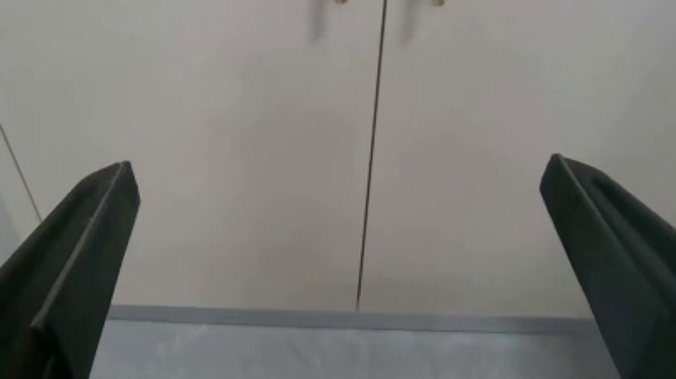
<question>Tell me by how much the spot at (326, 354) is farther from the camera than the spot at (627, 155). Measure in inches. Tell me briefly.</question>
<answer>It's 9.6 inches farther away.</answer>
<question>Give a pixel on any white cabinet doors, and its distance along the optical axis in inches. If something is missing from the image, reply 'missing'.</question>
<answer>(366, 93), 21.5 inches</answer>
